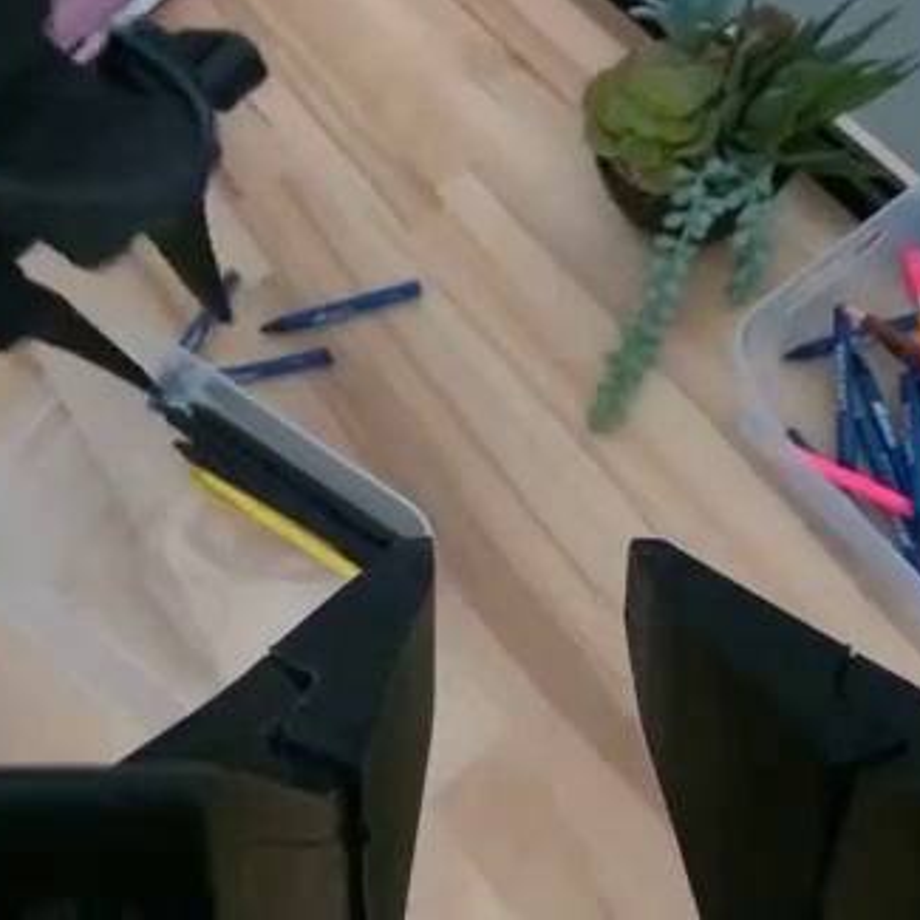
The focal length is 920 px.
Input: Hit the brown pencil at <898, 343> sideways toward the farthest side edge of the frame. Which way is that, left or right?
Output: left
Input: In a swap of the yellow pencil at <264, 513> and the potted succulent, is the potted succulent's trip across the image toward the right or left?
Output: left
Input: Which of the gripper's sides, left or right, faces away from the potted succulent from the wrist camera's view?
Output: left
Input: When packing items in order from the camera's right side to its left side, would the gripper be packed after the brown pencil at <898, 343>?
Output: yes
